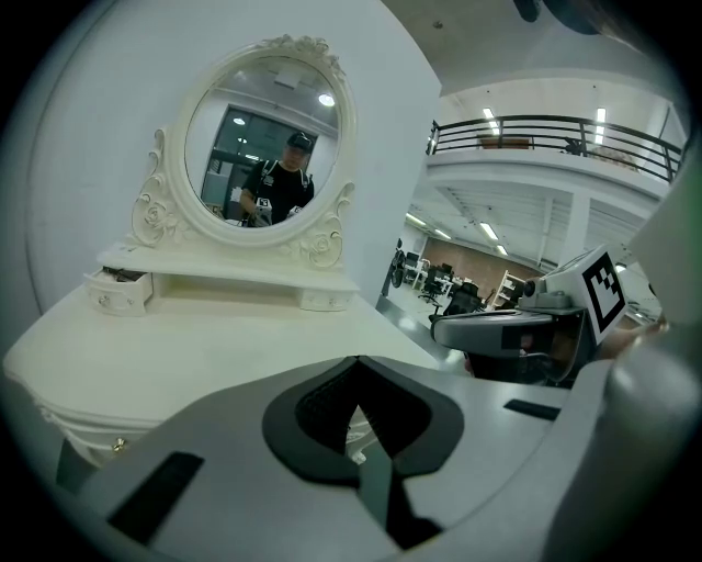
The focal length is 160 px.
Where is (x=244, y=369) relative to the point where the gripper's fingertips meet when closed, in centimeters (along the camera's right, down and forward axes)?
(-19.0, 10.0, 11.9)

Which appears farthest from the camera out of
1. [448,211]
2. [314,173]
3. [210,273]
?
[448,211]

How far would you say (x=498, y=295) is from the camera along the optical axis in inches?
163.01

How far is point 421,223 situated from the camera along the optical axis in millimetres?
4172

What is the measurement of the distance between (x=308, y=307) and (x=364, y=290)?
34.8 centimetres

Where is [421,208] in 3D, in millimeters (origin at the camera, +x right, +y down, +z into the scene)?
(1805, -1843, 3957)

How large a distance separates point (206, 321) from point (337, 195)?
503 mm

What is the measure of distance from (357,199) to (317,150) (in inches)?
8.34

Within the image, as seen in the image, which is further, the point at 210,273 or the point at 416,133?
the point at 416,133

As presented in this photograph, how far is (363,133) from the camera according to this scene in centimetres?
47.3

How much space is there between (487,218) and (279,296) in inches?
187.28

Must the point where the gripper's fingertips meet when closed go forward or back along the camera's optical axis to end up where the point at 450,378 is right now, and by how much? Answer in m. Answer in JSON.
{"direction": "back", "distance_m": 0.039}

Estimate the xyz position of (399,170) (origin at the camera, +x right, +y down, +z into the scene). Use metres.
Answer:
(0.205, -0.469, 0.632)

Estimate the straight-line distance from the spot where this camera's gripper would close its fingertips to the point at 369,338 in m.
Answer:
0.356

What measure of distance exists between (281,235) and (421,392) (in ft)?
1.675

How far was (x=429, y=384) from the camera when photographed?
0.221 ft

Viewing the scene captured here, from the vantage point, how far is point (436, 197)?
330.4 cm

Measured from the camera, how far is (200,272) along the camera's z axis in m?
0.306

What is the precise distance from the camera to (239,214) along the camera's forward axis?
412 mm

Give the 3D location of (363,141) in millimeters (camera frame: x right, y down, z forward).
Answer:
(39, -485, 486)

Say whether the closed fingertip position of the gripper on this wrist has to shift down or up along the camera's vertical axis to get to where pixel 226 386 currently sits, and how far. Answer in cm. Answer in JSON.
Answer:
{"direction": "down", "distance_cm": 10.9}

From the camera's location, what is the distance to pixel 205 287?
0.389 meters

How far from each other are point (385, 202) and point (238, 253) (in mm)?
576

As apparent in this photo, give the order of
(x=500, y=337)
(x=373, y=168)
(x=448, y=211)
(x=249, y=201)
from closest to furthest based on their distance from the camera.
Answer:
(x=500, y=337) → (x=249, y=201) → (x=373, y=168) → (x=448, y=211)

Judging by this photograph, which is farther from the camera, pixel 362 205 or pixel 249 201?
pixel 362 205

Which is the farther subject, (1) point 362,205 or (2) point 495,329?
(1) point 362,205

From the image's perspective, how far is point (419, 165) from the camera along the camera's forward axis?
2.261ft
